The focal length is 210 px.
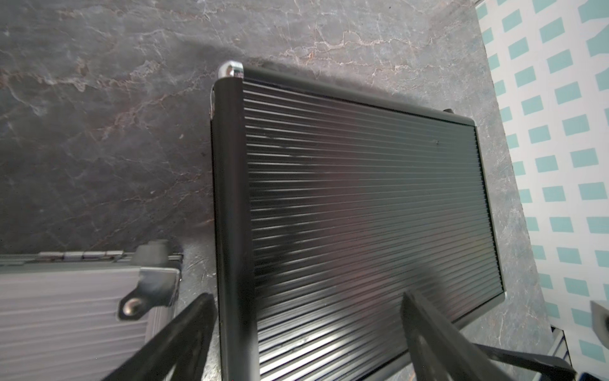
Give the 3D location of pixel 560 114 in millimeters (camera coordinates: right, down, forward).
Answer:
(507, -131, 425)

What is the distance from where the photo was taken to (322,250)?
0.137 metres

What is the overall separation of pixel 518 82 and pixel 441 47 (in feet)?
0.808

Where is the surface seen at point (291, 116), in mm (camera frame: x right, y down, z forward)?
(-11, -42, 139)

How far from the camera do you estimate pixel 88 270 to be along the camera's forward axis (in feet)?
0.280

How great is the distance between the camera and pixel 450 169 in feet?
0.721

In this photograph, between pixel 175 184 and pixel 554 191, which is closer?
pixel 175 184

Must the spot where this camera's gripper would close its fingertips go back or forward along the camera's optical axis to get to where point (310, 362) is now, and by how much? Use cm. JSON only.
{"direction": "forward", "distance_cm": 2.8}

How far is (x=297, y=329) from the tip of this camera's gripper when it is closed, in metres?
0.039

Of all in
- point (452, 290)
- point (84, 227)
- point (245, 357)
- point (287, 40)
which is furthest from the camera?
point (287, 40)

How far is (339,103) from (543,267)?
0.637m

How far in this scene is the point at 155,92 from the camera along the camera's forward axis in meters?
0.160

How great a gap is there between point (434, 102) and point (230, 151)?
35.5cm

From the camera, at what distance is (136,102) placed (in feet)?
0.503

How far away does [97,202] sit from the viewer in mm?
136

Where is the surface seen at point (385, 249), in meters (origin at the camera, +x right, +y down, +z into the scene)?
(0.059, 0.046, 0.162)

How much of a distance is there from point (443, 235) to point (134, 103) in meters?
0.274

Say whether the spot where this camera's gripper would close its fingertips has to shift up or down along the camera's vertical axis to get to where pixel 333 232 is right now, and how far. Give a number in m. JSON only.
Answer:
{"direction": "up", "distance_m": 0.021}

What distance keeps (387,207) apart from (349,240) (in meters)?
0.045

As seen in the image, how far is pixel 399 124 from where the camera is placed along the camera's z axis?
190mm

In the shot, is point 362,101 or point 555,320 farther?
point 555,320

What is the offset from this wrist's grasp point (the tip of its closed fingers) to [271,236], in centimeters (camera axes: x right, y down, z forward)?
(-2.1, -2.3, 2.8)

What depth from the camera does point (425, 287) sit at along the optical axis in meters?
0.178

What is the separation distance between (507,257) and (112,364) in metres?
0.548

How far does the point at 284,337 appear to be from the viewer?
0.118 meters

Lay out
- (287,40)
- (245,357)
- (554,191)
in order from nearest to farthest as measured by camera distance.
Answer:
1. (245,357)
2. (287,40)
3. (554,191)
